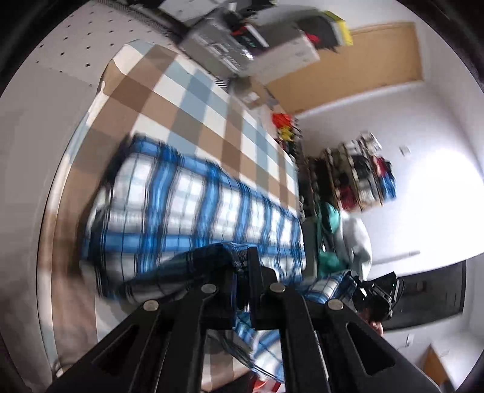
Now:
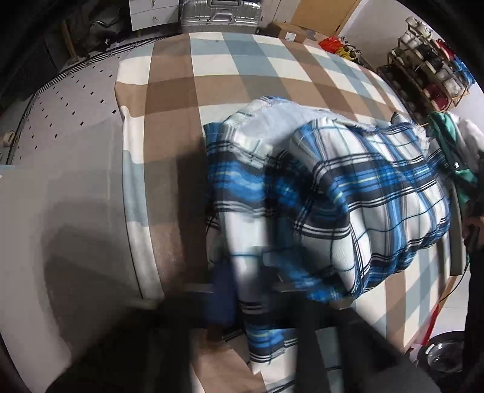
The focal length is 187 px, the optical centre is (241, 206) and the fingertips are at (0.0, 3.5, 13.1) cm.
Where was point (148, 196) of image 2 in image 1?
[81, 148]
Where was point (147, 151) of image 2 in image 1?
[96, 121]
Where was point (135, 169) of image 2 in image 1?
[84, 127]
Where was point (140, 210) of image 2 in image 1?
[73, 153]
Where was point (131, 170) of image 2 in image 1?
[83, 126]
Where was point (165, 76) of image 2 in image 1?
[138, 77]
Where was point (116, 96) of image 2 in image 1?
[105, 70]
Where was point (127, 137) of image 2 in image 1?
[93, 104]
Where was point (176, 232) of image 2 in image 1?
[89, 179]
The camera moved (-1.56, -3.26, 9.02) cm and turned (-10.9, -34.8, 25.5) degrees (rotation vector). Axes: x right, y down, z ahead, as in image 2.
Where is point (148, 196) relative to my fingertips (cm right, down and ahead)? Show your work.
Match in image 1: (81, 148)
Lens distortion: too large to triangulate
Depth by eye ≈ 14.2 cm
Right of the camera ≈ -7.7 cm
Down from the camera ≈ -0.8 cm
From the fingertips = (right, down, depth) - fingertips = (-7.7, -0.8, 14.2) - (0.0, 3.5, 13.1) = (-7.7, -4.3, 1.1) cm
Would closing now pinch that exact spot? no
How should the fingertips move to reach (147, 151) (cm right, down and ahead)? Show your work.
Match in image 1: (96, 121)
Lens distortion: too large to triangulate
Depth by eye ≈ 15.1 cm
Right of the camera ≈ -8.6 cm
Down from the camera ≈ -5.1 cm
From the fingertips = (right, down, depth) - fingertips = (-8.6, -5.1, 15.1) - (0.0, 3.5, 13.1) = (-8.6, -8.6, 2.0) cm
Would closing now pinch that exact spot? no
